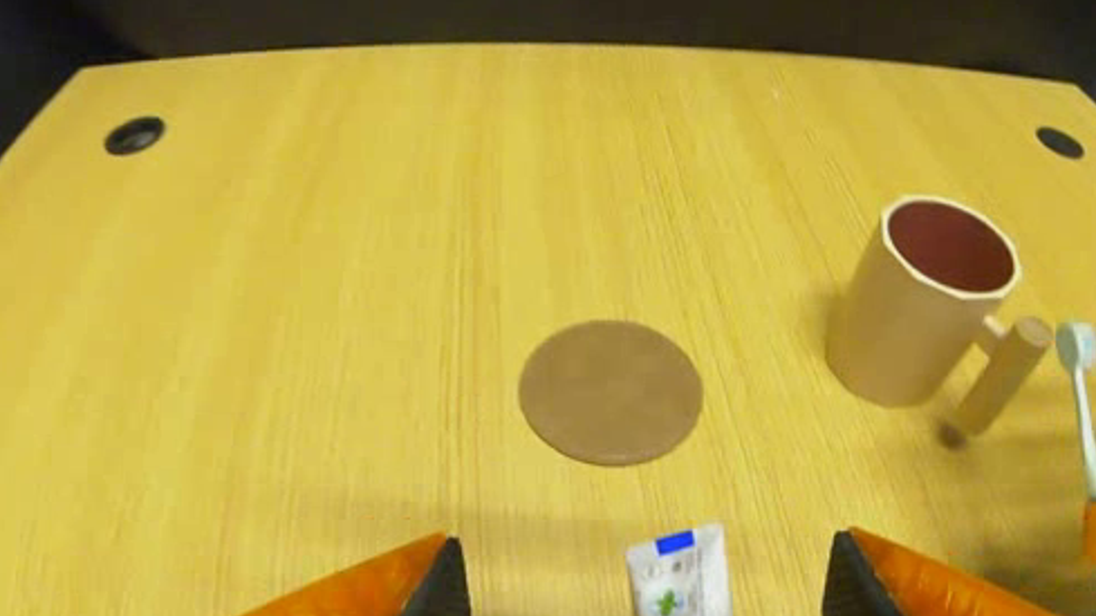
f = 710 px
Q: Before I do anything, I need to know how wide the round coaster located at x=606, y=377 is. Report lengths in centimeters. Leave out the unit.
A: 8.8
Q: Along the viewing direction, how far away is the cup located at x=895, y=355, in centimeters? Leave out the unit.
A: 32.7
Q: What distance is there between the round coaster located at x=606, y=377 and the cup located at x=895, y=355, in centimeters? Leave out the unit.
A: 14.2
